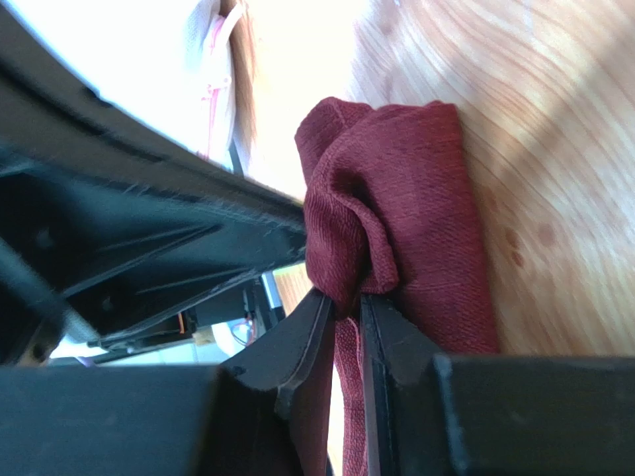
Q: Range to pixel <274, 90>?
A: roughly 282 mm
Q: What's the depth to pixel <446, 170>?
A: roughly 106 mm
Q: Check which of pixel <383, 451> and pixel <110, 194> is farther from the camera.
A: pixel <110, 194>
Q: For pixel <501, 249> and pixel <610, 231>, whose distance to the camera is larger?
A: pixel <501, 249>
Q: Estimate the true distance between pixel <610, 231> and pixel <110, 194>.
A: roughly 121 mm
